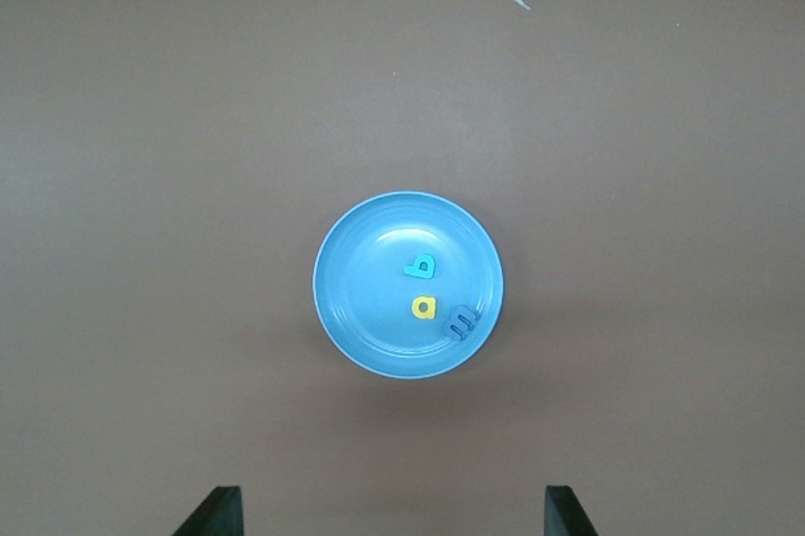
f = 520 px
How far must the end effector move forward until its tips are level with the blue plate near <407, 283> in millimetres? about 393 millimetres
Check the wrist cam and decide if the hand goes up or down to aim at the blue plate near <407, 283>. up
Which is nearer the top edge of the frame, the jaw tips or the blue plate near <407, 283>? the blue plate near <407, 283>
